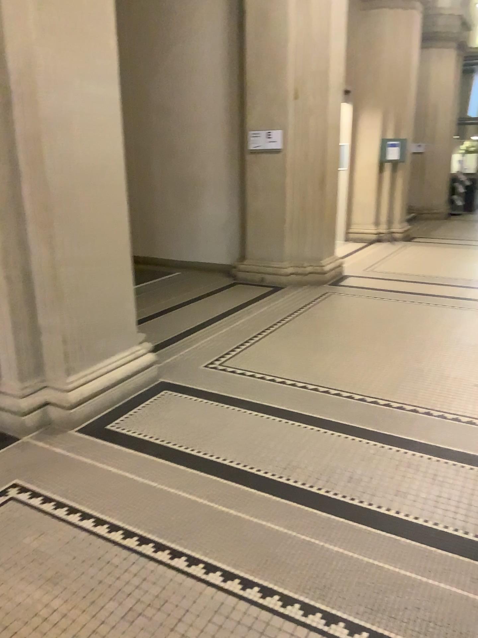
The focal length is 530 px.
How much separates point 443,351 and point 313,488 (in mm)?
2171

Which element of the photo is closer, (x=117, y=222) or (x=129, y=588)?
(x=129, y=588)

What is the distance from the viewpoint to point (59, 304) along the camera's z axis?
10.2 feet

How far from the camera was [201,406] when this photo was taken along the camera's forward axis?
11.0 feet

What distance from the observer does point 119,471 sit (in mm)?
2645

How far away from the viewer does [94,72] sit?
116 inches

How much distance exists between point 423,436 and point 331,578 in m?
1.24

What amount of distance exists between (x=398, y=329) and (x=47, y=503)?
11.0ft

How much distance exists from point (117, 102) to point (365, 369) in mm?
2473

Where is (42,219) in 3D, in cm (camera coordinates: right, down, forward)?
(-108, -51, 293)

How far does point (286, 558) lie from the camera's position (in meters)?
2.06

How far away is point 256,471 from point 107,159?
6.43ft

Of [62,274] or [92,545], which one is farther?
[62,274]

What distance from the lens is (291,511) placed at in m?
2.35

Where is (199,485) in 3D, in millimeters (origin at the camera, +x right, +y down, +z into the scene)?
(-186, 832, 2531)

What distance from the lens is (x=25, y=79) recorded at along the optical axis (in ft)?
8.89

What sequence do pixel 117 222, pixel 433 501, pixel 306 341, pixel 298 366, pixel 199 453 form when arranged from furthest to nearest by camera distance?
pixel 306 341 → pixel 298 366 → pixel 117 222 → pixel 199 453 → pixel 433 501

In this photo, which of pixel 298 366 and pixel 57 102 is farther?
pixel 298 366

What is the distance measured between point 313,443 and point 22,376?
5.74 feet

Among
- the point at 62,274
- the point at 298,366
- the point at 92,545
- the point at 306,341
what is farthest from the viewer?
the point at 306,341

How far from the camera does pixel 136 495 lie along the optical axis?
8.03 ft

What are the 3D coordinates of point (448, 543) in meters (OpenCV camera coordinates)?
(0.84, 0.92, 2.11)

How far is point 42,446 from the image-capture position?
2.87 m
